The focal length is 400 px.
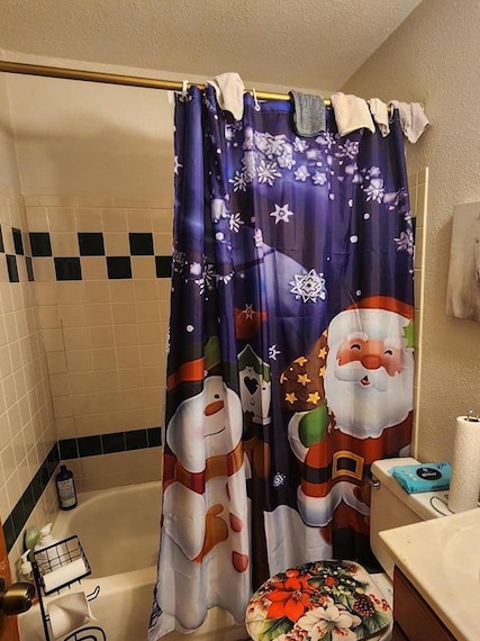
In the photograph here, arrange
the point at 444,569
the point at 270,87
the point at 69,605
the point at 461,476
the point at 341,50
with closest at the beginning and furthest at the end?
the point at 444,569, the point at 461,476, the point at 69,605, the point at 341,50, the point at 270,87

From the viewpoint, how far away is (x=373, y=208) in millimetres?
1427

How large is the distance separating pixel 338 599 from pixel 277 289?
3.30ft

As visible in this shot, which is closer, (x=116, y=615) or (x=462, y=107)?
(x=462, y=107)

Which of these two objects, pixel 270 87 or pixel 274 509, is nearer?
pixel 274 509

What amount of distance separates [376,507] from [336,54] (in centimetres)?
187

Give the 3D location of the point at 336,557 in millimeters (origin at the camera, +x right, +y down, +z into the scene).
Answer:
(404, 984, 1566)

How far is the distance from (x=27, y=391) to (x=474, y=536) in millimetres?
1671

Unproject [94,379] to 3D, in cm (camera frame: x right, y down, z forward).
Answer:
(-71, 31, 211)

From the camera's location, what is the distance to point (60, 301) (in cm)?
205

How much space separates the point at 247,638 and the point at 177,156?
1876 mm

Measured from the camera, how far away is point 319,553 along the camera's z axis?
58.6 inches

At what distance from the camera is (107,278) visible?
2084 millimetres

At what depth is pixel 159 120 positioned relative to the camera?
6.77 ft

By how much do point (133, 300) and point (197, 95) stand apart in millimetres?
1092

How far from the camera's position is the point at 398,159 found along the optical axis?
4.66ft

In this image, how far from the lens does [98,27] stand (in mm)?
1668

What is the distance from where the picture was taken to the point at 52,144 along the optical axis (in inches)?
78.5

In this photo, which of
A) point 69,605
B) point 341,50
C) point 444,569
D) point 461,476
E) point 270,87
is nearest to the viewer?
point 444,569

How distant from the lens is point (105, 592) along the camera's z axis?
147 centimetres

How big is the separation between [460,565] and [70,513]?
1.76 meters

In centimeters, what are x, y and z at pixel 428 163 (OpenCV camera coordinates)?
(68, -56, 140)

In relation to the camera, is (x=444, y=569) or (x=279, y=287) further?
(x=279, y=287)
